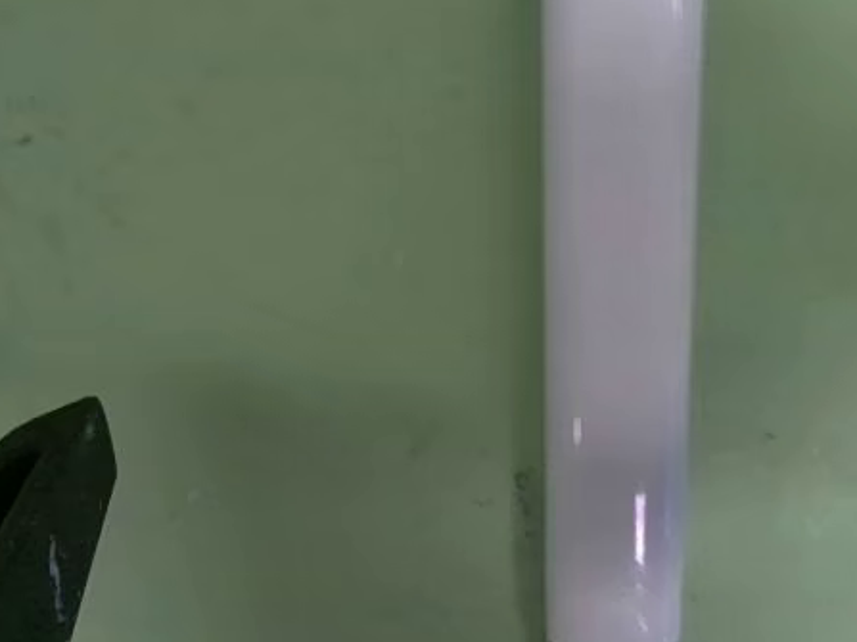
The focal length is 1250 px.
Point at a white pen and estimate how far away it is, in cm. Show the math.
Pixel: (624, 286)
Edge pixels: (545, 344), (691, 344)
Span in the image = 691 - 545 = 146 px
Actual span: about 1.5 cm
Depth = focal length * actual span / span in the image = 1250 * 1.5 / 146 = 12.8 cm
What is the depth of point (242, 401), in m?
0.151
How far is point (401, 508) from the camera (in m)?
0.156
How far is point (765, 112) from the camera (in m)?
0.134
